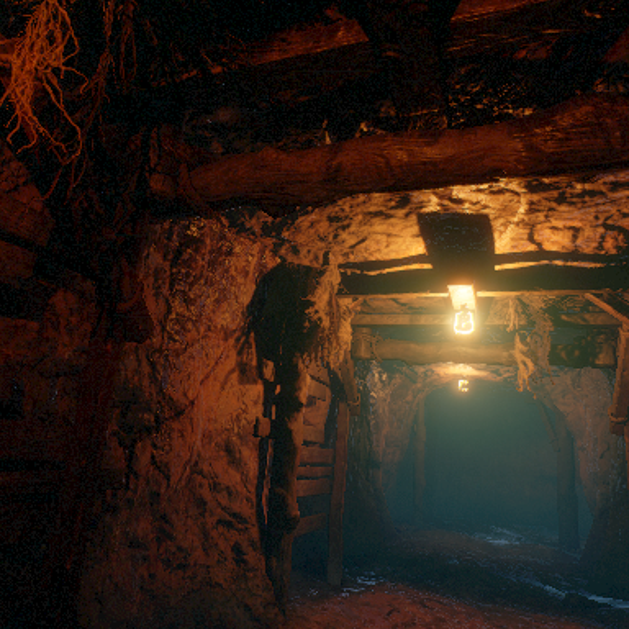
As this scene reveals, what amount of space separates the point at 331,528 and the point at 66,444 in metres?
6.31

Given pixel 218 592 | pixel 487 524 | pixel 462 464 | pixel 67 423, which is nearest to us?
pixel 67 423

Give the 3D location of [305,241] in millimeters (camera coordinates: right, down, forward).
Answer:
(-135, -879, 6340)

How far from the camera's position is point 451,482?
21688 mm

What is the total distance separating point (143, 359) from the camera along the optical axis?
4639 millimetres

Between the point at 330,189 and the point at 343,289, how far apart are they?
12.7 ft

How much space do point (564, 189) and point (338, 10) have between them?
2.64m

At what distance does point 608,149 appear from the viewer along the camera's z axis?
2877 mm

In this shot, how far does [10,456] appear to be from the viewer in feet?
9.71

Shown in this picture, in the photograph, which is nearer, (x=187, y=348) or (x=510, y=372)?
(x=187, y=348)

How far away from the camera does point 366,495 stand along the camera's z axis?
12.0m

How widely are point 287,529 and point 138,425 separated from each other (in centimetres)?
270

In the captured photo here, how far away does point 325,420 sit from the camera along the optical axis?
9.28 m

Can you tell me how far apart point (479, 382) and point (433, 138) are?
15.6 metres

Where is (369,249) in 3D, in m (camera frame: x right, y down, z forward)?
(0.65, -0.81, 6.64)

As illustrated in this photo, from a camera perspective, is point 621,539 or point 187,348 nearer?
point 187,348

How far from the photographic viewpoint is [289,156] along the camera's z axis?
3.40 metres

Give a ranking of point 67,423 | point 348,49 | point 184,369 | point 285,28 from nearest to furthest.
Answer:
point 348,49 → point 285,28 → point 67,423 → point 184,369

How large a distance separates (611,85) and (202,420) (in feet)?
14.9

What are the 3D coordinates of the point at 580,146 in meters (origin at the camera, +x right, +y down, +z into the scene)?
(1.37, -0.88, 2.89)

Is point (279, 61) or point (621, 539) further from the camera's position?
point (621, 539)

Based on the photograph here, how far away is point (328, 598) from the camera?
7.52 m

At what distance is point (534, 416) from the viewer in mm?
21058
